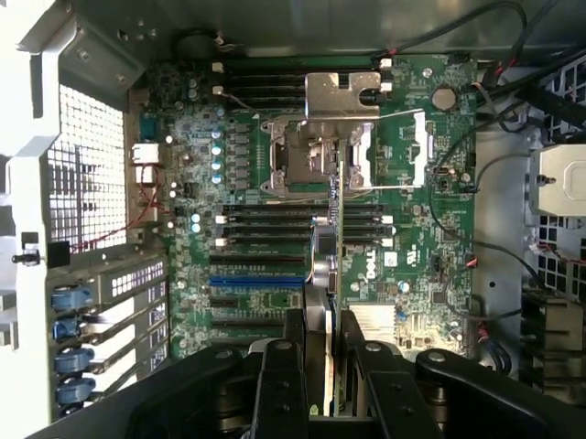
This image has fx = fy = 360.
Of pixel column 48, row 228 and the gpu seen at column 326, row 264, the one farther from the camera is pixel column 48, row 228.
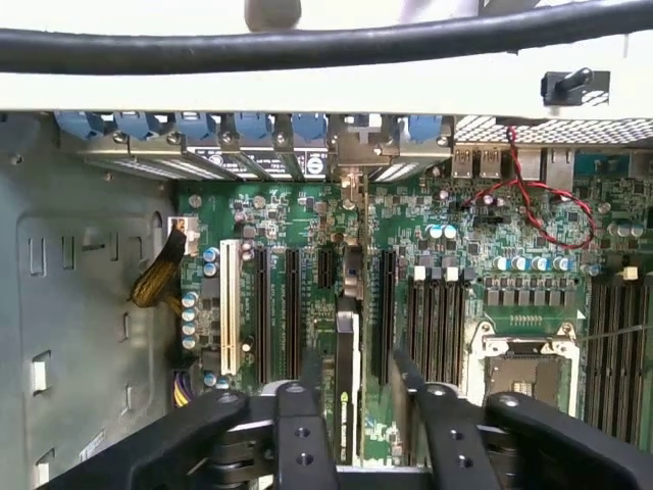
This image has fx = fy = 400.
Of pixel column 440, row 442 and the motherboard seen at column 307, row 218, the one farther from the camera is the motherboard seen at column 307, row 218.
